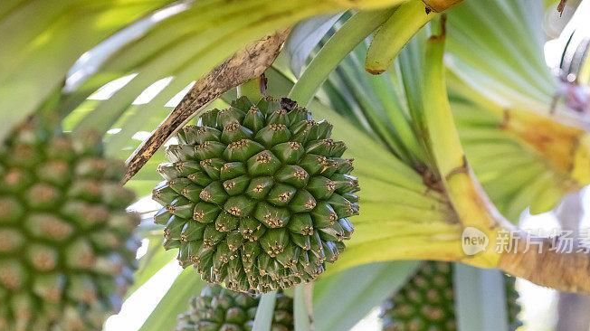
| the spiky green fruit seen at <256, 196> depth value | 70.7 centimeters. |
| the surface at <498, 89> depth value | 97.5 centimeters. |
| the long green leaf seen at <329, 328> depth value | 92.9 centimeters. |
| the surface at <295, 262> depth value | 71.1 centimeters. |
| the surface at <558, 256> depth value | 83.7 centimeters. |
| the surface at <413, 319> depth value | 100.1 centimeters. |
